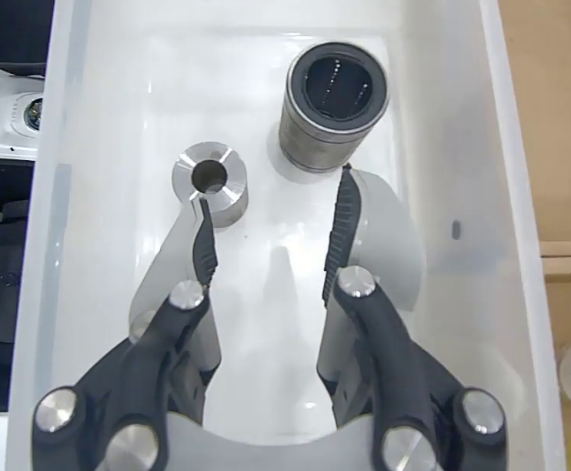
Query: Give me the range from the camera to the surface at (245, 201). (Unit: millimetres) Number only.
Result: 206
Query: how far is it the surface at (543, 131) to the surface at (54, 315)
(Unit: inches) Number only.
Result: 12.1
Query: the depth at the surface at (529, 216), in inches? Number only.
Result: 5.5
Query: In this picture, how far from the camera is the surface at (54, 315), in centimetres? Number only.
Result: 14.0
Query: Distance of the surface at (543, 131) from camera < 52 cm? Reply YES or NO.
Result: YES.
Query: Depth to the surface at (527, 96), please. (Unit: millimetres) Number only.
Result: 249
